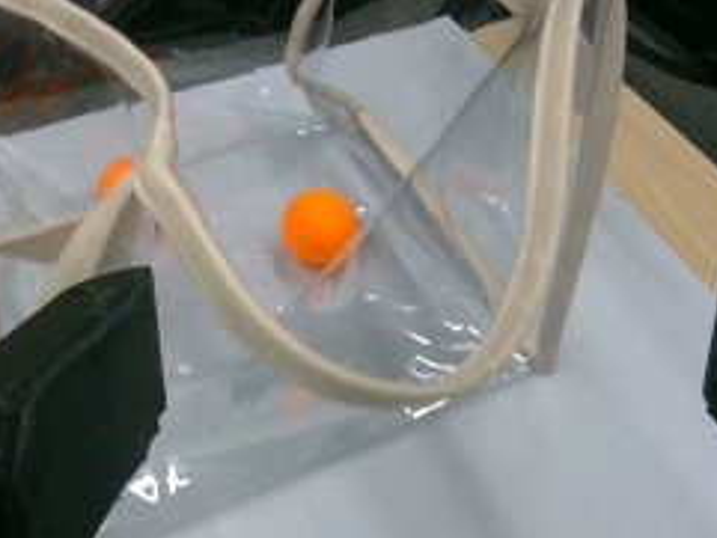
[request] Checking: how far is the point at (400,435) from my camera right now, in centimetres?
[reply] 29.9 cm
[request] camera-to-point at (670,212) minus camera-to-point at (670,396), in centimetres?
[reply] 9.6 cm
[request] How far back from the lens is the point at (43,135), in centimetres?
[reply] 40.2 cm
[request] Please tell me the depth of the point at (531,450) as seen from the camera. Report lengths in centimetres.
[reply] 29.5 cm
